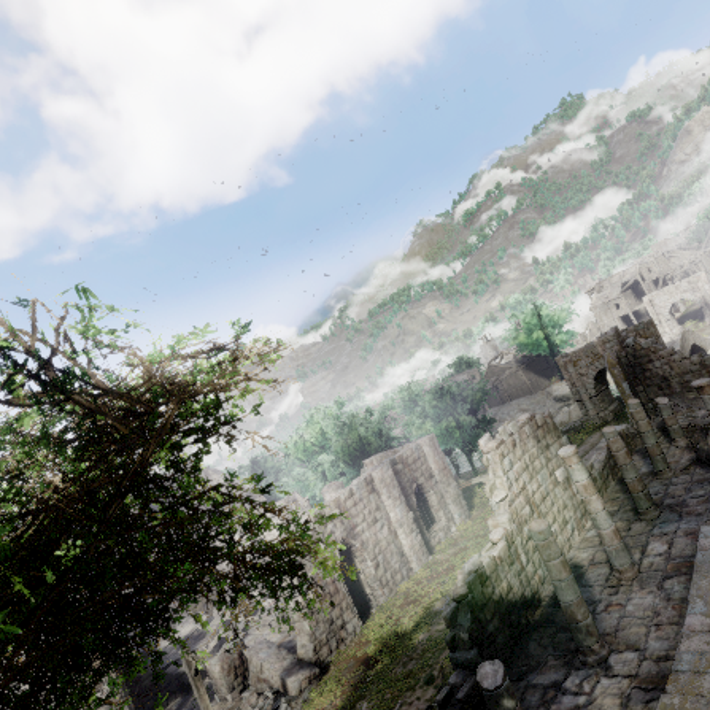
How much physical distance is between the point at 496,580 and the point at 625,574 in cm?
381

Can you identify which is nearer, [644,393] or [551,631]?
[551,631]

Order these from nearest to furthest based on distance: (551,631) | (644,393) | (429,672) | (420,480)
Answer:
(551,631) → (429,672) → (644,393) → (420,480)

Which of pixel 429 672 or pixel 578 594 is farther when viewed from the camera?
pixel 429 672

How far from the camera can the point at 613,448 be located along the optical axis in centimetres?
1717

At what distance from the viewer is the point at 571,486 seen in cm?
1911

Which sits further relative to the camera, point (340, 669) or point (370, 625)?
point (370, 625)

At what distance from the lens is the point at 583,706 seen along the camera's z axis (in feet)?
35.8

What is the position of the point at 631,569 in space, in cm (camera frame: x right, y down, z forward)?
(810, 624, 1435)

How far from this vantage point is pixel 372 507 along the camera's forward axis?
28270mm

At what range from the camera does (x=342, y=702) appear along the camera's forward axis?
65.0ft

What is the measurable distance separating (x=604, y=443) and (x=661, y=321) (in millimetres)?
47419

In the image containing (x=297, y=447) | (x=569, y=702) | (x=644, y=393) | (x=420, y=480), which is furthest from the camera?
(x=297, y=447)

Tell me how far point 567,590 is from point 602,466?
11.4m

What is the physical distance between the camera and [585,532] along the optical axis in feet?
60.0

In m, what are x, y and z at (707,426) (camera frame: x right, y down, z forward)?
(15.94, 3.25, 21.47)

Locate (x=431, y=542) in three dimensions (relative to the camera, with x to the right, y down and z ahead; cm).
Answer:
(466, 1097, 3020)

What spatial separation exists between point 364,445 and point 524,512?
27.5 m

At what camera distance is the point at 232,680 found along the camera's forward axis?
983 inches

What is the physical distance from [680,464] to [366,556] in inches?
615

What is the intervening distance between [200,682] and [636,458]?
20.1 meters

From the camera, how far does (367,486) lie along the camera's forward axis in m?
28.6

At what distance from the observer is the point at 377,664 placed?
21.2 metres
